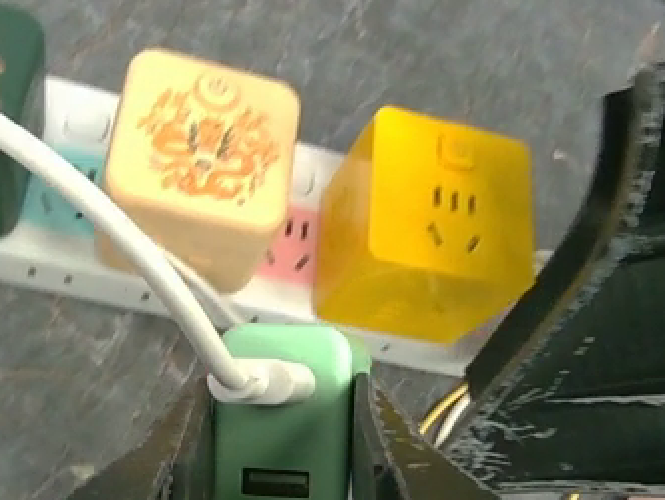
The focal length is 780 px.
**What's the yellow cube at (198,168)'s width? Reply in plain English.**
Close to 5.5 cm.

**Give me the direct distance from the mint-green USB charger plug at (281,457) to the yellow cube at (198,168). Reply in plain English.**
Roughly 12.1 cm in a straight line.

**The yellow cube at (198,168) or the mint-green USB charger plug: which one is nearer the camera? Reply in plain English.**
The mint-green USB charger plug is nearer the lens.

